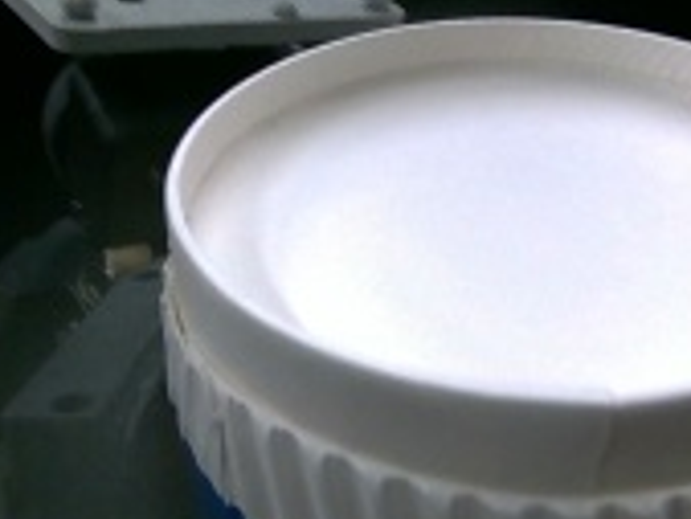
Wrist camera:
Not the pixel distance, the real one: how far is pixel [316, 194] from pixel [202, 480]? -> 25 millimetres
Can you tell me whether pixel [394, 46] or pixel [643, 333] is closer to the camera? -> pixel [643, 333]
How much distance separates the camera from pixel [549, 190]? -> 77 millimetres
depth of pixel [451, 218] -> 75 millimetres
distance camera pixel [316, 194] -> 78 millimetres
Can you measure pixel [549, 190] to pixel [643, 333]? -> 19 millimetres
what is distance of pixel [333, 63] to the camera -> 89 millimetres
